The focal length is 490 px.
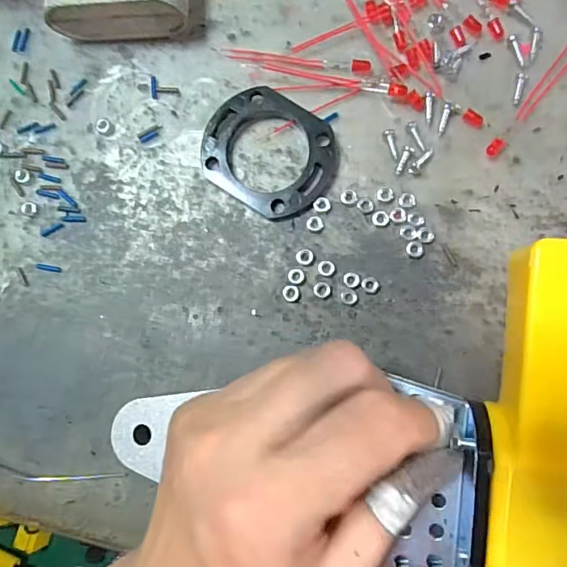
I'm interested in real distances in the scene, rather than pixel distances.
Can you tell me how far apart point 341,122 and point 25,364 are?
177mm

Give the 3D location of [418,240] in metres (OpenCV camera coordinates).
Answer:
(0.057, -0.018, 0.209)

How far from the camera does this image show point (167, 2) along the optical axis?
0.676 feet

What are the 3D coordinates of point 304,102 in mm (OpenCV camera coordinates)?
(9, -82, 222)

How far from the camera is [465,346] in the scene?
203 millimetres

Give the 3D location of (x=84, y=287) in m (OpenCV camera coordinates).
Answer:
(-0.089, 0.002, 0.220)

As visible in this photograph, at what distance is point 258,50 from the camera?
22.8cm

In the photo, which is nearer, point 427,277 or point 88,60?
point 427,277

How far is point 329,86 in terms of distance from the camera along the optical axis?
22.1cm

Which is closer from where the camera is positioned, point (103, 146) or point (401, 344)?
point (401, 344)

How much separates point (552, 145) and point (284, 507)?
18.6cm

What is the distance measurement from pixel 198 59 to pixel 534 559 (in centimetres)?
23.3

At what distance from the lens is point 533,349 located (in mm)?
152

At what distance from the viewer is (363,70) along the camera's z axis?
0.720 ft

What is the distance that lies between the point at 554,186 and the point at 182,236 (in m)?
0.162

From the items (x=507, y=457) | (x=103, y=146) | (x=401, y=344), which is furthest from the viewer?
(x=103, y=146)

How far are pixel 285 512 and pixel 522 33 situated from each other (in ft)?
0.713

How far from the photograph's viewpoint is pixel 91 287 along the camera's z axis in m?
0.220

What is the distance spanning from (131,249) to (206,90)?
0.264ft

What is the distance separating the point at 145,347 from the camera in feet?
0.705

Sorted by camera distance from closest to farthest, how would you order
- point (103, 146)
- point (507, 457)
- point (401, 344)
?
point (507, 457), point (401, 344), point (103, 146)

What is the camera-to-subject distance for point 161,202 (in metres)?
0.222

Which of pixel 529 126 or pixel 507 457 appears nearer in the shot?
pixel 507 457
